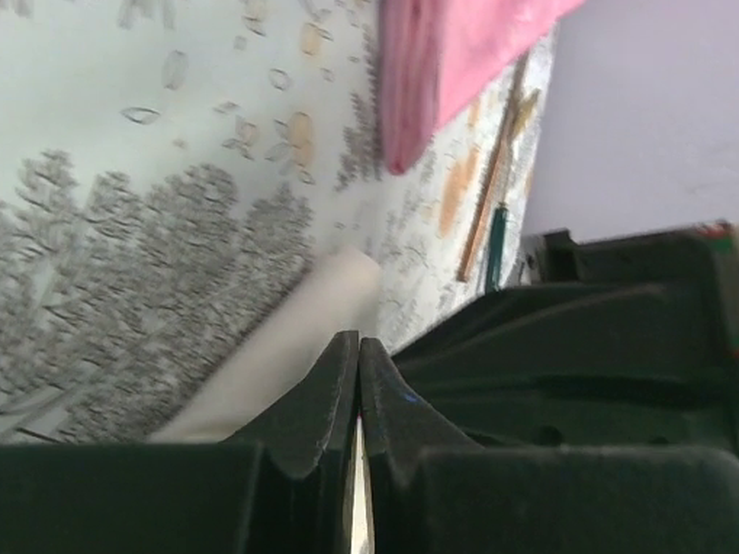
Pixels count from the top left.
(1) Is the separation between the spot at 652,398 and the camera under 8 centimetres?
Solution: No
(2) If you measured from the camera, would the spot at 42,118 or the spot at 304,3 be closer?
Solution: The spot at 42,118
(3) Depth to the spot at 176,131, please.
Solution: 11.4 centimetres
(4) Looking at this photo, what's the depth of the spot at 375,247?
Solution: 24.0 centimetres
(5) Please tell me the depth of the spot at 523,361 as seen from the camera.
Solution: 16.2 centimetres
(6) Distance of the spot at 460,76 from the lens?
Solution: 27.3 centimetres
